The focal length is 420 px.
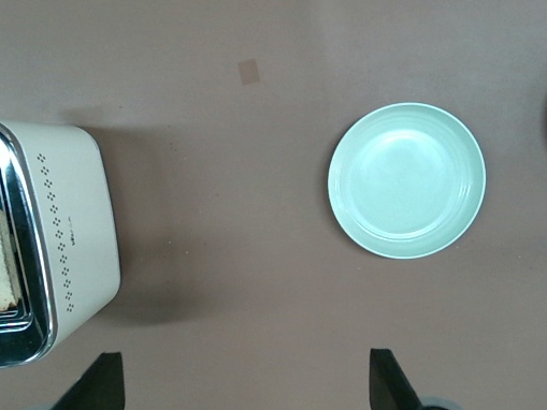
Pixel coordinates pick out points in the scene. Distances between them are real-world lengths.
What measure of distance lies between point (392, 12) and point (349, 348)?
451 millimetres

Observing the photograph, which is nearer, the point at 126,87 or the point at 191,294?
the point at 126,87

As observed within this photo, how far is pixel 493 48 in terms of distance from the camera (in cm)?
52.1

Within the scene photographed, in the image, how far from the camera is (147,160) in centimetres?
55.9

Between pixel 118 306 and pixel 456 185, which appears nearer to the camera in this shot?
pixel 456 185

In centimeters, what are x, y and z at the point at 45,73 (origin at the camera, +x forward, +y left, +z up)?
(54.9, 30.3, 17.5)

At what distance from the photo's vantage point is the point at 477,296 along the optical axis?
1.855 ft

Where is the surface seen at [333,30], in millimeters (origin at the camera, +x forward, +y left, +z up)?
(526, -76, 222)

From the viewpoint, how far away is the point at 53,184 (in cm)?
42.8

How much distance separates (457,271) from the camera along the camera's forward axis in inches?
22.11

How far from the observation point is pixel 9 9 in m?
0.54

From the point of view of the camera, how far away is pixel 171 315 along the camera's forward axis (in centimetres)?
58.8

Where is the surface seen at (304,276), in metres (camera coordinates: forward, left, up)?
(0.572, -0.043, -0.098)

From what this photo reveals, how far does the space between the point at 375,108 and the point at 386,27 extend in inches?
4.02

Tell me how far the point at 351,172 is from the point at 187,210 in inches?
8.88

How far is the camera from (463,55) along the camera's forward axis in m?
0.52

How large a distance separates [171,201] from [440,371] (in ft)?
1.46

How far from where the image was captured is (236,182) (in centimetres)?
55.8

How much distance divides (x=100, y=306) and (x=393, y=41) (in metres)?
0.50

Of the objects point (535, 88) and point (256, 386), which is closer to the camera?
point (535, 88)

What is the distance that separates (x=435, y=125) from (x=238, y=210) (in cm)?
27.8
